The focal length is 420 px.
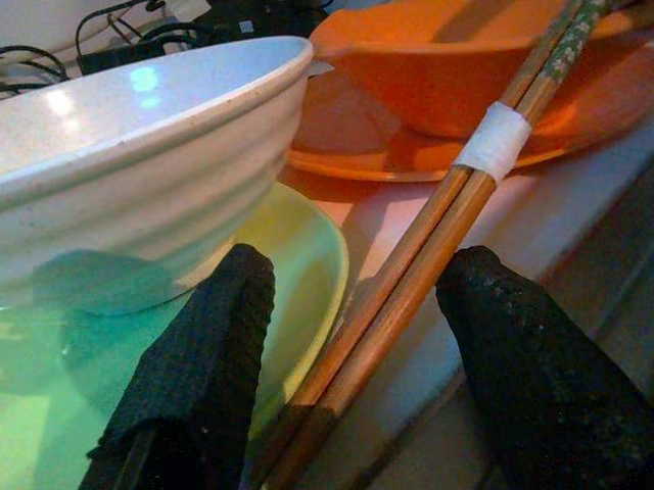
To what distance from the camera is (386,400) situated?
0.335ft

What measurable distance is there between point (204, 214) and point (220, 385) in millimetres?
56

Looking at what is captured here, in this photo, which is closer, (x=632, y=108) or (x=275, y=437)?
(x=275, y=437)

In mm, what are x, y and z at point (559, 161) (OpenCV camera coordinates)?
(105, -35, 184)

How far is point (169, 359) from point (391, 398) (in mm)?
60

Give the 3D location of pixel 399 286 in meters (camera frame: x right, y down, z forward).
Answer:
(0.016, 0.011, 0.094)

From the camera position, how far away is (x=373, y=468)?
90 millimetres

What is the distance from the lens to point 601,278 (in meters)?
0.12

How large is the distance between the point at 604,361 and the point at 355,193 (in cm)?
14.4

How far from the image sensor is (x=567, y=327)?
6.6 centimetres

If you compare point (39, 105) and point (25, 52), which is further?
point (25, 52)

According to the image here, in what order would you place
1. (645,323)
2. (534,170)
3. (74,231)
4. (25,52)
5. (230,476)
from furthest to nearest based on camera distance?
(25,52) > (534,170) > (645,323) > (74,231) > (230,476)

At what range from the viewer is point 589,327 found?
11.1 cm

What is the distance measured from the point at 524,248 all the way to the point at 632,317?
0.129 ft

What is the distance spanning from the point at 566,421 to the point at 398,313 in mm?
39

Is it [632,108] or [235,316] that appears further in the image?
[632,108]

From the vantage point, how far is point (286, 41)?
149 mm

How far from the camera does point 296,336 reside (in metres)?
0.11

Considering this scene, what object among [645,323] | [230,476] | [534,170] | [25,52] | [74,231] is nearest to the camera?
[230,476]

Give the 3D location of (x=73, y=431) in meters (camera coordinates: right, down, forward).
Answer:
(-0.070, 0.053, 0.111)

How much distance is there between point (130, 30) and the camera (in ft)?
1.84

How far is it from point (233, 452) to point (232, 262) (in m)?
0.04

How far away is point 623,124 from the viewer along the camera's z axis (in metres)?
0.18
